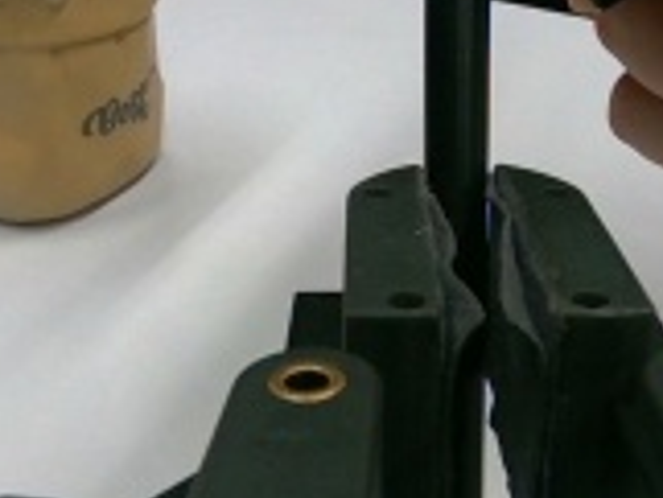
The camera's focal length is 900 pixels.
Straight-line distance, pixel 207,18 to pixel 2,277 (inches)?
Answer:
Roughly 9.2 inches.
Compute the depth of pixel 660,113 in camera coordinates. Answer in inches.
Answer:
Roughly 7.5 inches.
Pixel 232,6 closer than pixel 30,356? Return a boolean.
Answer:
False
What's the camera depth reading for pixel 207,18 (inches)?
Answer:
Roughly 18.5 inches.
Tell me how far into the scene pixel 2,277 sits, measured from the camera. Answer in inches.
Answer:
Roughly 10.9 inches.
